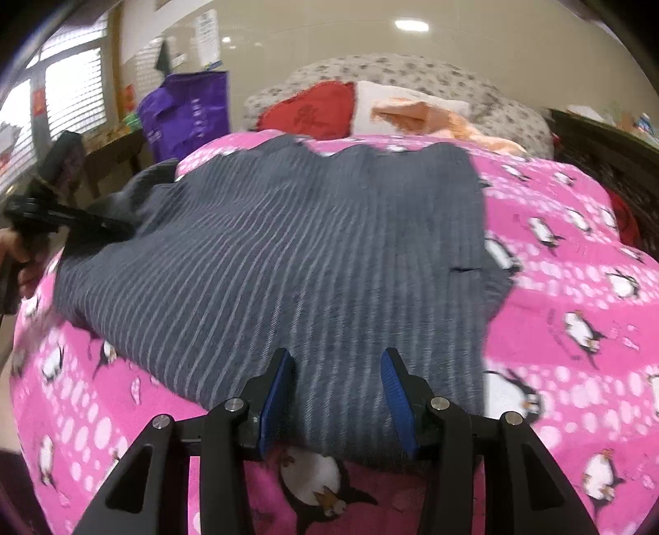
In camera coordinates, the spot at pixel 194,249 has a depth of 17.1 centimeters.
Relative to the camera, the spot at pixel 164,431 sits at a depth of 5.8 centimeters.
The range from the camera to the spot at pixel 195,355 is 11.9 centimeters.
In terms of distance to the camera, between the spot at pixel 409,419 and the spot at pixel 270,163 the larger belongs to the spot at pixel 270,163.
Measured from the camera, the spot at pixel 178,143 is 57.1 centimeters away.
